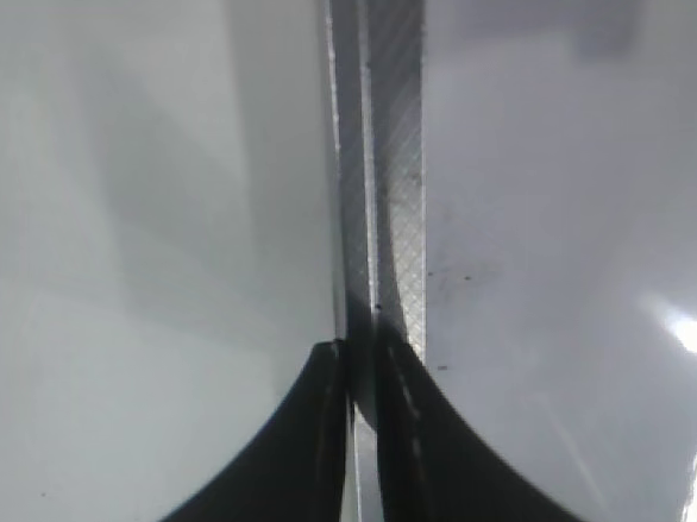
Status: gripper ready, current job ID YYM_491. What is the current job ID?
YYM_491
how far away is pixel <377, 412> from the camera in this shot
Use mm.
110 millimetres
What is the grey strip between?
The grey strip is between two pale, smooth surfaces.
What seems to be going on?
Reaching toward a grey strip
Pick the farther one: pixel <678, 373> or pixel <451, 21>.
pixel <678, 373>
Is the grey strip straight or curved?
Straight
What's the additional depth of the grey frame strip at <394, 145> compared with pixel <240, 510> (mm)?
43 millimetres
